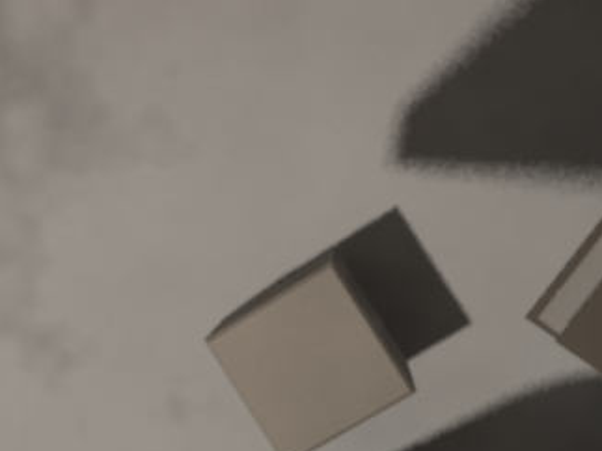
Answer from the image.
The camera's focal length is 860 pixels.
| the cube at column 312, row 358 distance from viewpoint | 6.6 inches |
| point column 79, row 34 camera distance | 7.7 inches |
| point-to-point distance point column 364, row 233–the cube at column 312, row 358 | 1.5 inches |
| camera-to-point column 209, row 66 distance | 7.7 inches |
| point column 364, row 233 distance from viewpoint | 7.7 inches |
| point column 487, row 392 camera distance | 7.7 inches |
